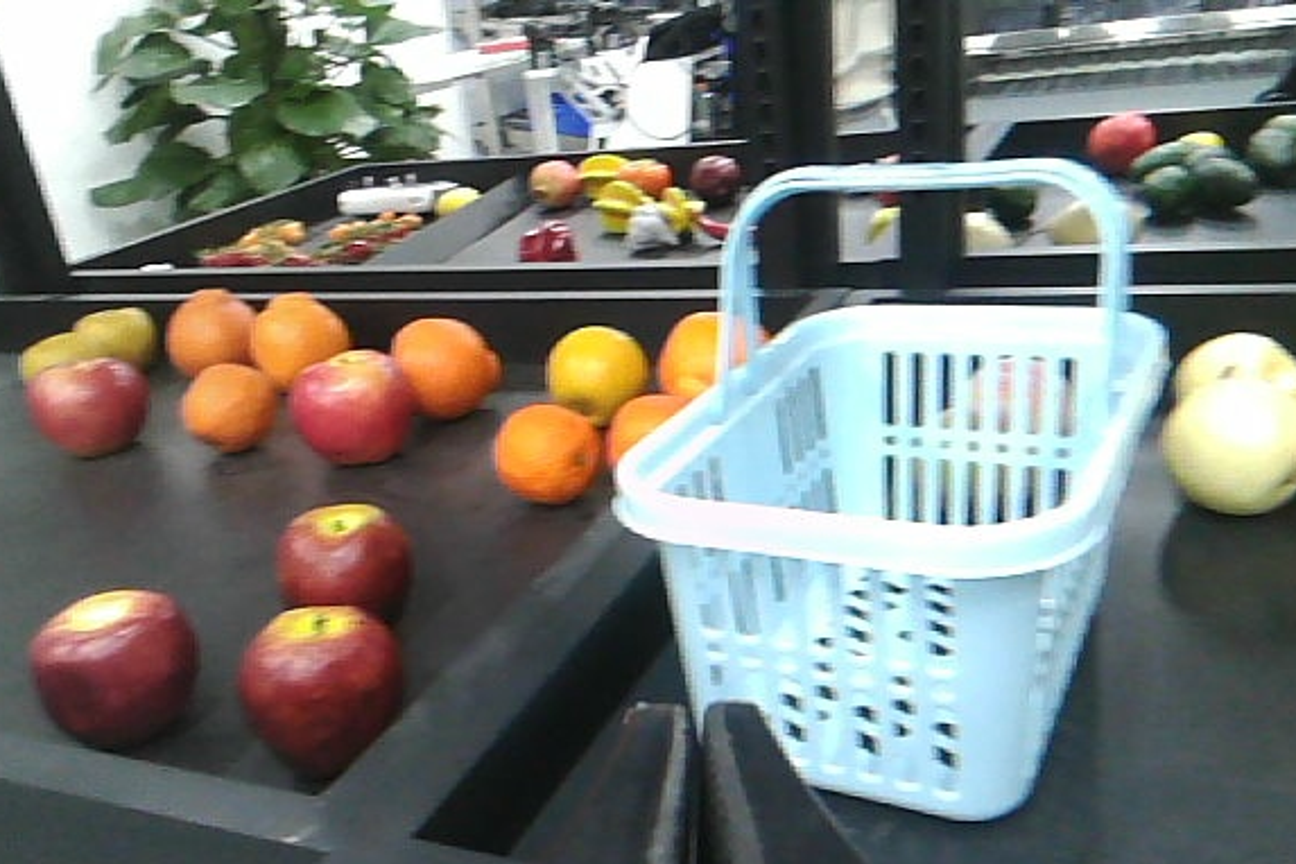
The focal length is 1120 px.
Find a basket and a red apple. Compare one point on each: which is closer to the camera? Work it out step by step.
Basket: at (901, 677), depth ≈ 45.5 cm
Red apple: at (116, 657), depth ≈ 57.9 cm
Comparison: 45.5 < 57.9
Closer to the camera: basket
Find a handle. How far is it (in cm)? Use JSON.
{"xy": [1012, 170], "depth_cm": 47.3}
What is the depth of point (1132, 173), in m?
1.450
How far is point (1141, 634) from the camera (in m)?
0.591
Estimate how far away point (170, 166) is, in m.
2.887
